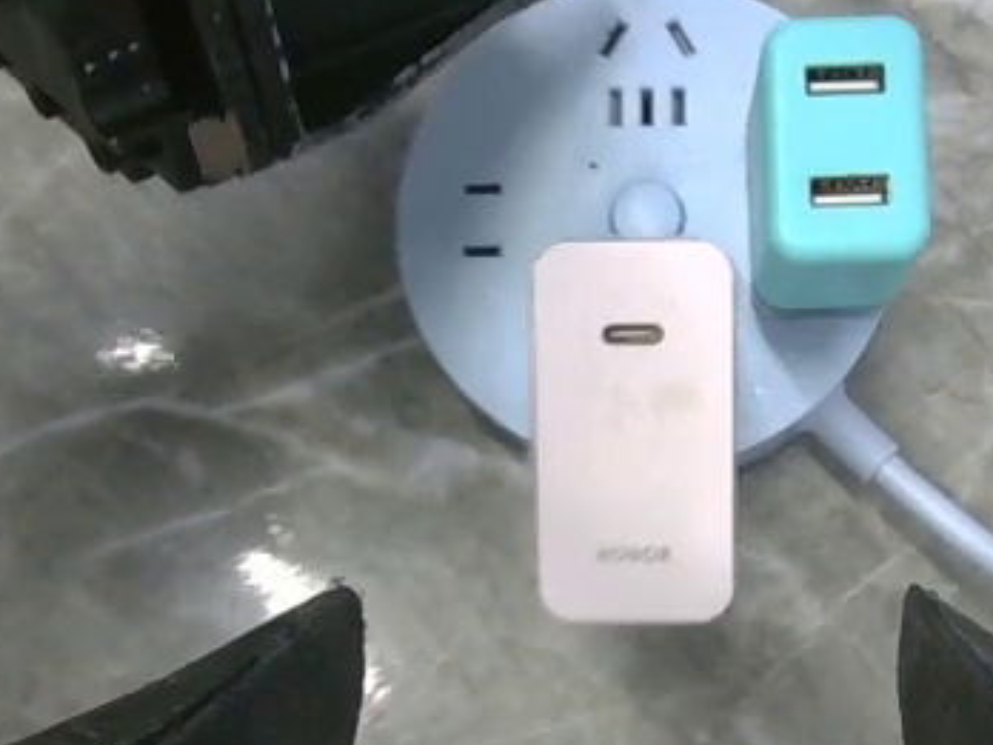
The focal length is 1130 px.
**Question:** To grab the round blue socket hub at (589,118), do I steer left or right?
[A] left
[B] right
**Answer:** [A] left

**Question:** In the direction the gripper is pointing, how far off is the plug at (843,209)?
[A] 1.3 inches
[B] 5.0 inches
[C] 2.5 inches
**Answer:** [C] 2.5 inches

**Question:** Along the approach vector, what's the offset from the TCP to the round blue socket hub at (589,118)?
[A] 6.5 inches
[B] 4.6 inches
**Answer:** [B] 4.6 inches

